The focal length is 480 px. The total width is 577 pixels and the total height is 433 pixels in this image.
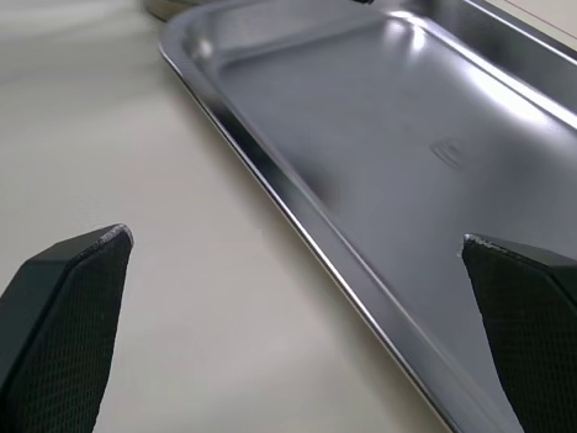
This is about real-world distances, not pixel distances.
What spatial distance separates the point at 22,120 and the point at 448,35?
0.872ft

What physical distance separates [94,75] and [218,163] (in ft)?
0.327

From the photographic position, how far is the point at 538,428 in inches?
3.05

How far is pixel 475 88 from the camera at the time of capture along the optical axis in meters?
0.288

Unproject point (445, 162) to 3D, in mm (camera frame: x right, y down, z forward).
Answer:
(78, -27, 243)

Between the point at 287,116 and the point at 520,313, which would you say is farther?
the point at 287,116

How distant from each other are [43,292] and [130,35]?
26.8cm

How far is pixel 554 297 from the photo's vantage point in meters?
0.073

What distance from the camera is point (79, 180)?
8.36 inches

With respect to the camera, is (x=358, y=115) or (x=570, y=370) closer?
(x=570, y=370)

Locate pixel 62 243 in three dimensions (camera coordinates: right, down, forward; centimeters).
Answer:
(-3.9, 0.5, 8.1)

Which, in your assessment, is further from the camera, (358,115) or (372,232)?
(358,115)

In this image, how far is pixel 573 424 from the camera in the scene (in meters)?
0.069

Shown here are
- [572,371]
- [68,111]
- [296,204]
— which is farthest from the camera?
[68,111]

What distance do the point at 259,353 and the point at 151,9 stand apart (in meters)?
0.248

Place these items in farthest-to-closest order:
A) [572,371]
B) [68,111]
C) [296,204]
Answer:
[68,111] > [296,204] > [572,371]

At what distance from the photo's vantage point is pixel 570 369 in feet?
0.228

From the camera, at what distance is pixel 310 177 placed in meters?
0.227

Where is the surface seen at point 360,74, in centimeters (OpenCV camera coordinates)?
(4.2, -8.4, 28.7)

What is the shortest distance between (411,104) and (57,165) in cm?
18.9

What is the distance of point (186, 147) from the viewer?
232 mm

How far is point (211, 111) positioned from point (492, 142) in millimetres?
147

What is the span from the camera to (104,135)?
232 mm
